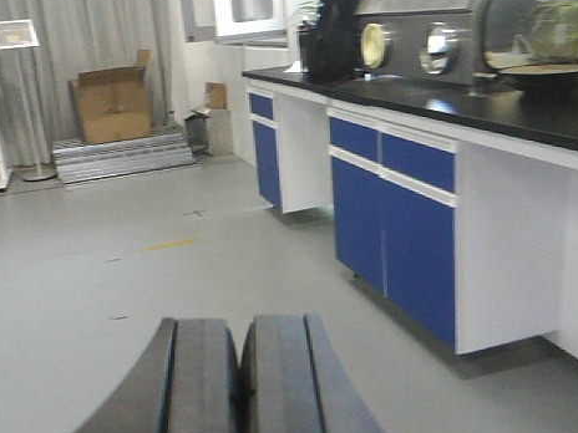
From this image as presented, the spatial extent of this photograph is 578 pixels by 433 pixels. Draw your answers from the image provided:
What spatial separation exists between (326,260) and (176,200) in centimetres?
134.4

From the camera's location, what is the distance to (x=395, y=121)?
179.2cm

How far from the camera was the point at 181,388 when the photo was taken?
0.096m

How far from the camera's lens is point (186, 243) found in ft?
9.650

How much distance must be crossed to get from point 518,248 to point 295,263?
43.02 inches

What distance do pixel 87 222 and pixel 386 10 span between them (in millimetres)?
2068

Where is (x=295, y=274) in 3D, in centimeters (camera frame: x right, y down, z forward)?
(2.8, 23.5, 250.9)

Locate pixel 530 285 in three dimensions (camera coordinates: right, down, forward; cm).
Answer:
(65.3, 18.8, 175.3)

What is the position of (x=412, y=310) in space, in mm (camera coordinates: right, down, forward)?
(381, 291, 1955)

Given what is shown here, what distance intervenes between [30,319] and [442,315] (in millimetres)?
1477

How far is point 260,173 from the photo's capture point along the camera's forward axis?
3.255 meters

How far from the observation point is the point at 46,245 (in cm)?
302.1

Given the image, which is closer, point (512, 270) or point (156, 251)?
point (512, 270)

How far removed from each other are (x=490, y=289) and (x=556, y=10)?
2.508 ft

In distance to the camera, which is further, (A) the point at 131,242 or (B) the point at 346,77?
(A) the point at 131,242

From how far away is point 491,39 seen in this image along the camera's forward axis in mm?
1756

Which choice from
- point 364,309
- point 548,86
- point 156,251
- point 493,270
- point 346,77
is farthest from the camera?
point 156,251

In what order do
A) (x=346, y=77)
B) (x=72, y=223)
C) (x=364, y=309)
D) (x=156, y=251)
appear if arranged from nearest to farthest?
(x=364, y=309)
(x=346, y=77)
(x=156, y=251)
(x=72, y=223)

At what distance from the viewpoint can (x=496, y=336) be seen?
1.766 m

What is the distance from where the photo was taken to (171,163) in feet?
14.540

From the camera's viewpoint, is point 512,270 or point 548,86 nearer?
point 548,86

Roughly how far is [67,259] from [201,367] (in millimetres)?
2919

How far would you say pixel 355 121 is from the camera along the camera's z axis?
205.6cm
